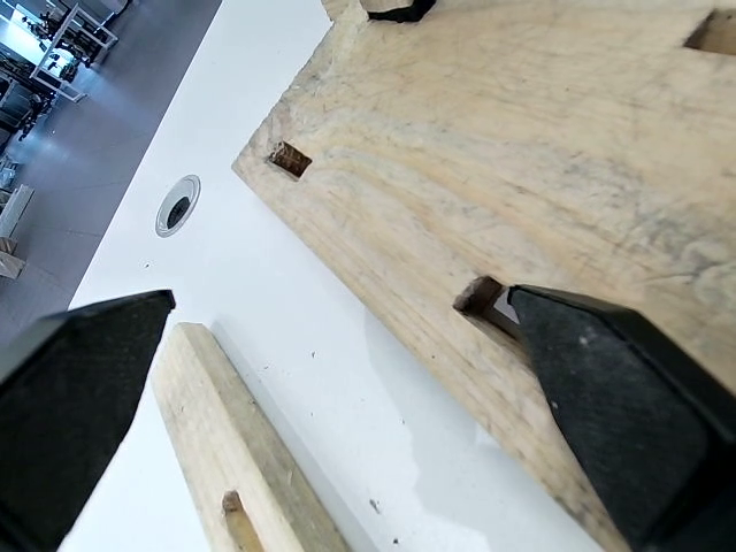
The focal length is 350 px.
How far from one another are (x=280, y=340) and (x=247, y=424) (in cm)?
3.7

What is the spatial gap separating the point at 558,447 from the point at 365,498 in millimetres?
65

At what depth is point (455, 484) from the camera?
9.8 centimetres

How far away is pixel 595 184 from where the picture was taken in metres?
0.096

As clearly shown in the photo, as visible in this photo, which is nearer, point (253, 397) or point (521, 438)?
point (521, 438)

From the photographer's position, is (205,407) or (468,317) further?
(205,407)

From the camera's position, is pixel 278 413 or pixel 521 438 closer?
pixel 521 438

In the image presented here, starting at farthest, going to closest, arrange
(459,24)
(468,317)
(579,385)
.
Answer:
(459,24) → (468,317) → (579,385)

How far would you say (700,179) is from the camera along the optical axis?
0.083m

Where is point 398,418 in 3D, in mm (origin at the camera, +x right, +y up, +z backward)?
(10, -42, -114)

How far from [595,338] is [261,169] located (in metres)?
0.171

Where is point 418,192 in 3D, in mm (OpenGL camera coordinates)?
(18, 35, -125)

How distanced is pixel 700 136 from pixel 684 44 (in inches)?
1.26

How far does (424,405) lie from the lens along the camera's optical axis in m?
0.109

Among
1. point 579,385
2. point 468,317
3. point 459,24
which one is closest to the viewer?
point 579,385

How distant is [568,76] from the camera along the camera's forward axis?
0.109 meters

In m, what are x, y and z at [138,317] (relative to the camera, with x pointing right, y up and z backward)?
(-0.053, -0.006, -0.081)

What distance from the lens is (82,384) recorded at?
6.3cm

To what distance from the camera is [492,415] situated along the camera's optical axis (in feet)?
0.299

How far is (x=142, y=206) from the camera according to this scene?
1.040ft

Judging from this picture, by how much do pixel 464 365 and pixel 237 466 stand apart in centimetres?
9.2

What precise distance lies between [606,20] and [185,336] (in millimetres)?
211

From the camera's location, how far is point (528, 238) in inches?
3.96
